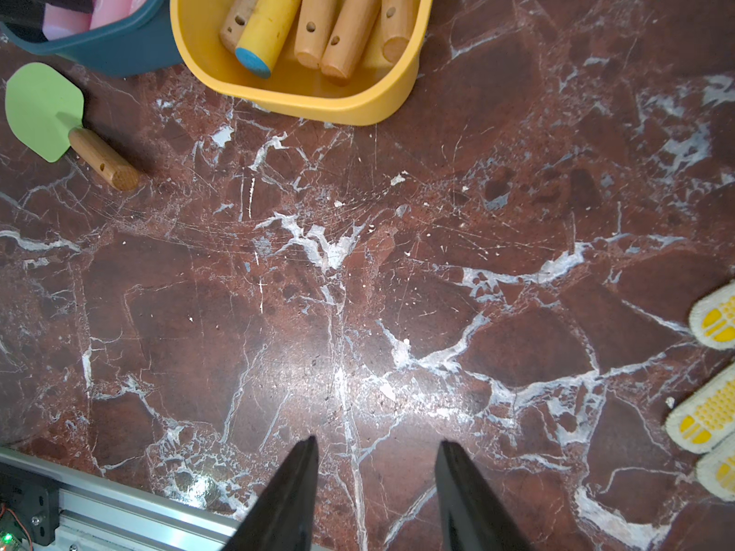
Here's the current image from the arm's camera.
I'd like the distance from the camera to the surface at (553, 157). 215 mm
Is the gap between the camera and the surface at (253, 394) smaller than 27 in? yes
